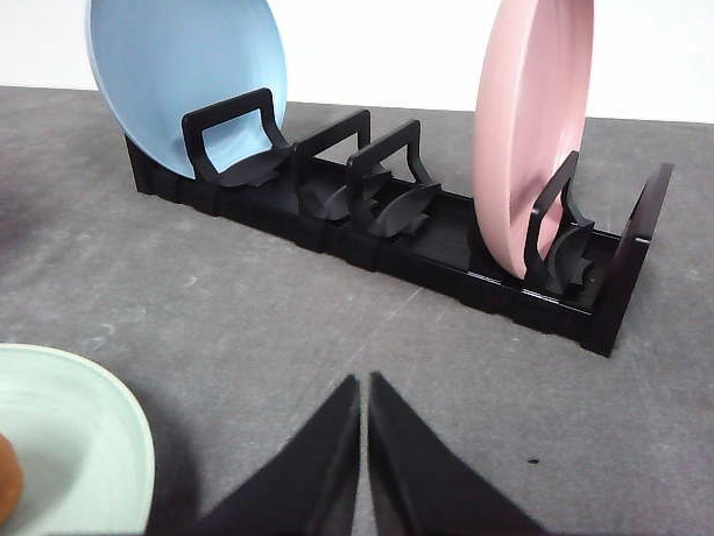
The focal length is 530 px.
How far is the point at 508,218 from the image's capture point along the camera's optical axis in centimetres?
26.8

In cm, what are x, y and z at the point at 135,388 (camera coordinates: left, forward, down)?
(11.6, 28.0, 6.3)

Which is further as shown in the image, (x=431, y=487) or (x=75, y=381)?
(x=75, y=381)

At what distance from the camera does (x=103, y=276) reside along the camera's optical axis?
36.3 cm

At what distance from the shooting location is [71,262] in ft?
1.24

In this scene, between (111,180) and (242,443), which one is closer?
(242,443)

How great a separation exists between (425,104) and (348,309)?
43.9 centimetres

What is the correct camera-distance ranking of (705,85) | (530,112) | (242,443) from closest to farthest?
(242,443), (530,112), (705,85)

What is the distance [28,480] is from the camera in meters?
0.23

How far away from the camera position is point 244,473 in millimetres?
239

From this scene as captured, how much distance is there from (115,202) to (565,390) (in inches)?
15.09

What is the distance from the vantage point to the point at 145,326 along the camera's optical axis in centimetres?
32.0

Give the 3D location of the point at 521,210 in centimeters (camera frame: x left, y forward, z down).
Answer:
(-10.7, 34.2, -3.8)

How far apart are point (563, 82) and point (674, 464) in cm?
26.9

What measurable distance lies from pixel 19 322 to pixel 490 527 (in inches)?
13.29

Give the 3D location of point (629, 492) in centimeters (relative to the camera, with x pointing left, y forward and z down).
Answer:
(-12.1, 23.4, 9.9)

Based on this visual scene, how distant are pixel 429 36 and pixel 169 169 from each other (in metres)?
0.39

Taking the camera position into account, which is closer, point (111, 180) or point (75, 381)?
point (75, 381)

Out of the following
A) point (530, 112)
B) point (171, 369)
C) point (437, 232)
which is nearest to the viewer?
point (171, 369)

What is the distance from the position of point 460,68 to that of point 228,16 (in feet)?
1.01

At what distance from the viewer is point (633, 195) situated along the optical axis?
19.28 inches

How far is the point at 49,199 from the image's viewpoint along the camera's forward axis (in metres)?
0.46

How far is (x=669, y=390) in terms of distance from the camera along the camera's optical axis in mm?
285
